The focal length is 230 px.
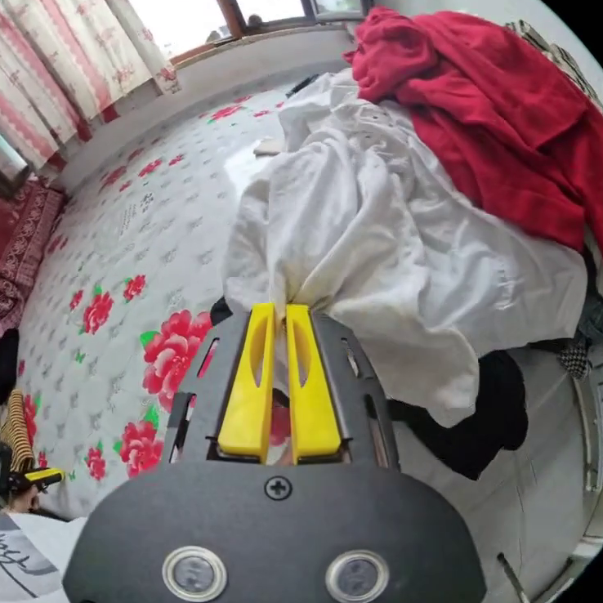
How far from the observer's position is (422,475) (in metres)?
0.238

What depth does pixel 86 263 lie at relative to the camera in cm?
56.2

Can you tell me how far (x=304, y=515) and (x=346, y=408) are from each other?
36 mm

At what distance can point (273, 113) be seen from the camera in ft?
2.648

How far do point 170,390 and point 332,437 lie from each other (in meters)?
0.374

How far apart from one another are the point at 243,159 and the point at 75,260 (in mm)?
736

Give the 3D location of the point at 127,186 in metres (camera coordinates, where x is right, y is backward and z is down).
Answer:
(-0.741, -0.749, -0.522)

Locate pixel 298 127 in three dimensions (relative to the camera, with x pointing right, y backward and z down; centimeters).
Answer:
(0.6, -43.9, -39.3)

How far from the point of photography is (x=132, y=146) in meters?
1.002

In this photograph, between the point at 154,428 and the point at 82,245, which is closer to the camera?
the point at 154,428

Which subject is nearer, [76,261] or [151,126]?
[76,261]

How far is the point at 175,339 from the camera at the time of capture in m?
0.376

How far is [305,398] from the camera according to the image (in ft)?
0.234

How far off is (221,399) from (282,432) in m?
0.263

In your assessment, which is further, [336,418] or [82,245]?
[82,245]

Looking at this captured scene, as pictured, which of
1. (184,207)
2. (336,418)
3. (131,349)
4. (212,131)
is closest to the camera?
(336,418)

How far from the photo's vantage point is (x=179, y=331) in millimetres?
383

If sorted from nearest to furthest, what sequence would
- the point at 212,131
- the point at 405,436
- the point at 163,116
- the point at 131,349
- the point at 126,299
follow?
the point at 405,436, the point at 131,349, the point at 126,299, the point at 212,131, the point at 163,116

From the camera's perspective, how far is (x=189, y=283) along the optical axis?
43.2 centimetres

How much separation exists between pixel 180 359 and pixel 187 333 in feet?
0.164

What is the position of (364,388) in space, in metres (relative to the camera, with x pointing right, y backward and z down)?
(0.023, -0.075, 0.030)

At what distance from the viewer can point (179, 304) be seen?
41.2 cm

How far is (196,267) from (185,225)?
166mm
